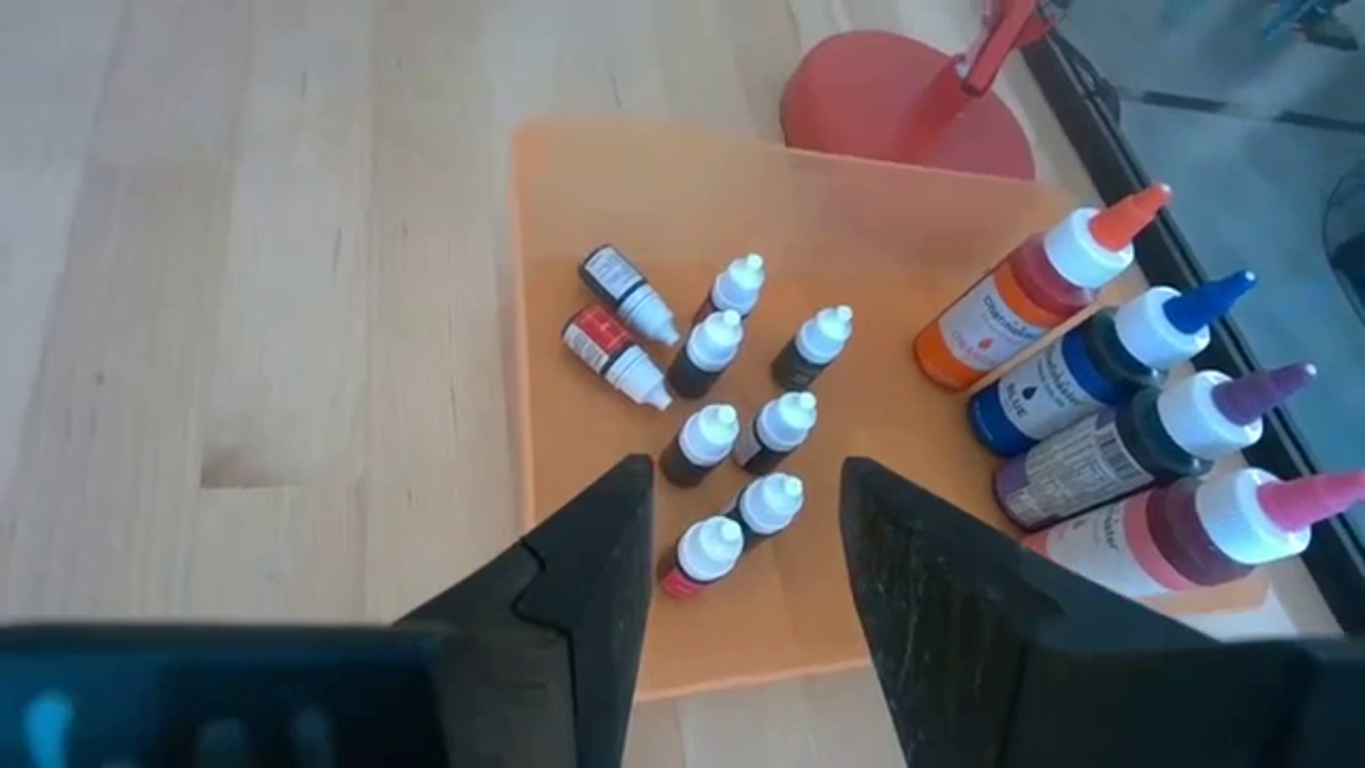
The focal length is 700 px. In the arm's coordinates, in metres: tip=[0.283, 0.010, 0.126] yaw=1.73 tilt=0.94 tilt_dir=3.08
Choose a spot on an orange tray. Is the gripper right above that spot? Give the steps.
Orange tray: pixel (675, 658)
Going straight down, the gripper lands at: (597, 654)
Gap right in the image: about 0.025 m
Gap up in the image: about 0.000 m
Image right, in the arm's axes = (cos(yaw), sin(yaw)) = (cos(1.73), sin(1.73)) = (-0.159, 0.987)
Image up, in the arm's axes = (-sin(yaw), cos(yaw)) = (-0.987, -0.159)
Move = gap right * image right + gap up * image up = 0.025 * (-0.159, 0.987) + 0.000 * (-0.987, -0.159) = (-0.004, 0.025) m
New position = tip + move = (0.283, 0.010) + (-0.004, 0.025) = (0.279, 0.035) m
Distance to move = sqrt((-0.004)^2 + 0.025^2) = 0.025 m
Lined up (within 0.02 m)? 0.025 >= 0.02, so no
